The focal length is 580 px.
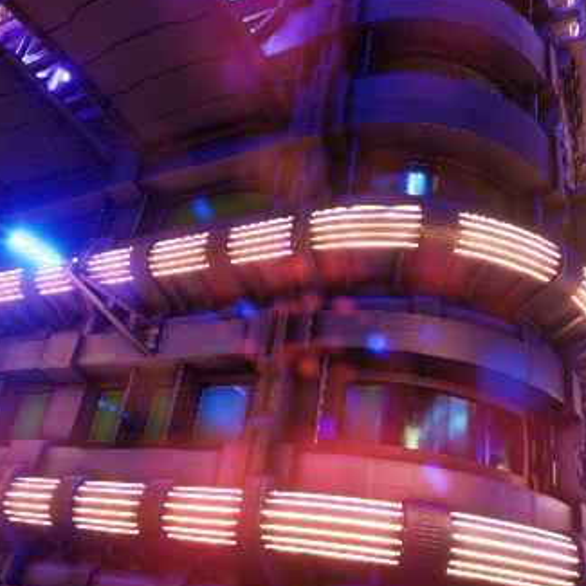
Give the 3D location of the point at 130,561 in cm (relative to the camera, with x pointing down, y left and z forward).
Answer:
(438, 263, 919)

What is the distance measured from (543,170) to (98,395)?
1015 cm

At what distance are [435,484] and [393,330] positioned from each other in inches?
92.9

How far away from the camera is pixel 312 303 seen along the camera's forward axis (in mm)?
9531

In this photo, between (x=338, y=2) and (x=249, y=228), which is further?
(x=338, y=2)

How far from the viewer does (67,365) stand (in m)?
11.5

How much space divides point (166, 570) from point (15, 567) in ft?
9.93

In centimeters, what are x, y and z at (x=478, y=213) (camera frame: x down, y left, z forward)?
(-136, -326, 1013)

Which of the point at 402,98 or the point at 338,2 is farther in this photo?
the point at 338,2

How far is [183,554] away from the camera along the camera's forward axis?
844 cm

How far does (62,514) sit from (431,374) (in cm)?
624

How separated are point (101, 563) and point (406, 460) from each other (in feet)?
17.5

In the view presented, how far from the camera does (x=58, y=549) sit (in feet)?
31.3

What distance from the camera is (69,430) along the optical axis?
1133 cm

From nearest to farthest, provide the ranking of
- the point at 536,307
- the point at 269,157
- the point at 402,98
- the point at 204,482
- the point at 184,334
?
the point at 204,482 → the point at 536,307 → the point at 184,334 → the point at 402,98 → the point at 269,157

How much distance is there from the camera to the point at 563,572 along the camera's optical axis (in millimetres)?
7027

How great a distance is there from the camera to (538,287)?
31.4 ft

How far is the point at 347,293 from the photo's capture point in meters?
9.90

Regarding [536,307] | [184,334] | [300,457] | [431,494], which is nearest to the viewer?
[431,494]

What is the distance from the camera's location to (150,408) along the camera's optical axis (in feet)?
36.2

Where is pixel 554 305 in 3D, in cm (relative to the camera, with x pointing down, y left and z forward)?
(24, -446, 976)

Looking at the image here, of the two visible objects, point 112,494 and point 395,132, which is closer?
point 112,494

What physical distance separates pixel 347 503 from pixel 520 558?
2211 millimetres
